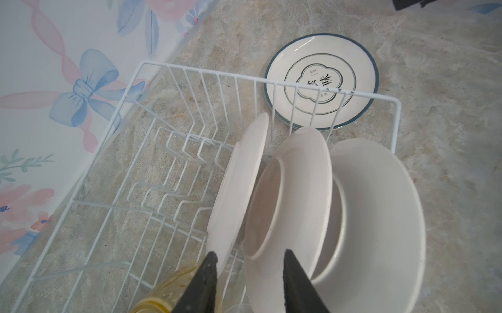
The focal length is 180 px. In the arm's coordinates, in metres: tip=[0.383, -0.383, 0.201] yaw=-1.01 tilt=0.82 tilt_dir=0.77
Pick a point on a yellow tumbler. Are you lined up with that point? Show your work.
Yellow tumbler: pixel (168, 293)
Spot straight below the gripper: (260, 248)
Error right in the image ≈ -0.097 m
Error up in the image ≈ -0.042 m
Image right, in the arm's axes = (cos(yaw), sin(yaw)) = (cos(-1.01), sin(-1.01)) = (0.532, -0.847)
Image up, in the arm's axes = (-sin(yaw), cos(yaw)) = (0.847, 0.532)
Move = error right · image right + error up · image up = -0.097 · (0.532, -0.847) + (-0.042) · (0.847, 0.532) = (-0.087, 0.060) m
Target = tip + move = (0.383, -0.383) + (-0.087, 0.060) = (0.296, -0.323) m
Length of the move = √((-0.087)² + 0.060²) = 0.106 m
Lined up (within 0.02 m)? 0.106 ≥ 0.02, so no
